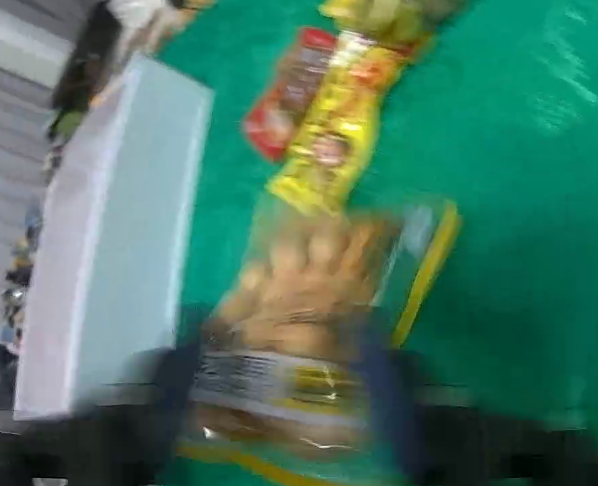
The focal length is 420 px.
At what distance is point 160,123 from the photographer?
16.43 inches

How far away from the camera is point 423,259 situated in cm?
21.4

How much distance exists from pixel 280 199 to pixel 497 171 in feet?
0.551

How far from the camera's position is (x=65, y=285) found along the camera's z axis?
0.584 metres

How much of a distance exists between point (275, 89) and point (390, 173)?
0.158 m

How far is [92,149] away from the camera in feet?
1.933

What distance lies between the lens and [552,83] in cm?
17.8

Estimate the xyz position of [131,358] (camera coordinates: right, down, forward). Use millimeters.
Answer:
(-154, 110, 354)

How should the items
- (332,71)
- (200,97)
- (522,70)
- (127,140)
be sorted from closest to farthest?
(522,70), (332,71), (127,140), (200,97)

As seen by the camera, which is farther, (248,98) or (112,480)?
(248,98)

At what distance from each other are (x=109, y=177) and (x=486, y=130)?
0.328m

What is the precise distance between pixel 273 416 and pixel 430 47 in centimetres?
24.4

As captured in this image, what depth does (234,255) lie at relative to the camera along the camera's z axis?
0.345 m

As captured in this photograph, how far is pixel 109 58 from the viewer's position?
4.829ft

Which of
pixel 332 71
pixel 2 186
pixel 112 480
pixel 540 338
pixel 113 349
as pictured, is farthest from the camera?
pixel 2 186

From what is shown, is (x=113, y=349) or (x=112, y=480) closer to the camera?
(x=112, y=480)

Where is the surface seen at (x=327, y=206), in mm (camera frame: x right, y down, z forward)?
(19, -24, 276)

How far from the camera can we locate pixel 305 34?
1.111 ft

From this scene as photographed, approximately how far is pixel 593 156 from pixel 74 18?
6.573 feet

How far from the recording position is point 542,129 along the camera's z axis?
180 mm

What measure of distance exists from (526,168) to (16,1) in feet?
6.652

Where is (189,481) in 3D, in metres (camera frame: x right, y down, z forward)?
(-0.091, 0.210, 0.309)

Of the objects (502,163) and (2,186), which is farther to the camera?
(2,186)
